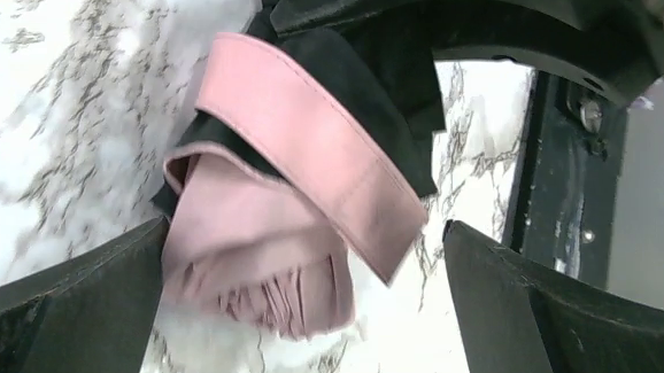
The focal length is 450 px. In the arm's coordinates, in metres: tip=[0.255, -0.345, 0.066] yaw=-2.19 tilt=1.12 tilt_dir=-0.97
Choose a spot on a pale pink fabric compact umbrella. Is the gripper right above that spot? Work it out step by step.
Pale pink fabric compact umbrella: at (255, 255)
Going straight down, the gripper lands at: (306, 231)
Gap right in the picture ≈ -0.021 m
Gap up in the picture ≈ -0.006 m
Picture right, in the arm's axes = (cos(yaw), sin(yaw)) = (cos(-2.19), sin(-2.19)) = (-0.580, -0.814)
Picture up, in the arm's axes = (-sin(yaw), cos(yaw)) = (0.814, -0.580)
Move = gap right × picture right + gap up × picture up = -0.021 × (-0.580, -0.814) + (-0.006) × (0.814, -0.580) = (0.007, 0.021) m
Target = tip + move = (0.255, -0.345) + (0.007, 0.021) = (0.262, -0.324) m
Length of the move = √(0.007² + 0.021²) = 0.022 m
Lined up (within 0.02 m)? 0.022 ≥ 0.02, so no
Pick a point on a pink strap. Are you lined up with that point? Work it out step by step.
Pink strap: at (255, 88)
Going straight down, the gripper lands at: (306, 231)
Gap right in the picture ≈ -0.024 m
Gap up in the picture ≈ 0.042 m
Picture right, in the arm's axes = (cos(yaw), sin(yaw)) = (cos(-2.19), sin(-2.19)) = (-0.580, -0.814)
Picture up, in the arm's axes = (-sin(yaw), cos(yaw)) = (0.814, -0.580)
Move = gap right × picture right + gap up × picture up = -0.024 × (-0.580, -0.814) + 0.042 × (0.814, -0.580) = (0.048, -0.005) m
Target = tip + move = (0.255, -0.345) + (0.048, -0.005) = (0.303, -0.350) m
Length of the move = √(0.048² + (-0.005)²) = 0.048 m
Lined up (within 0.02 m)? 0.048 ≥ 0.02, so no
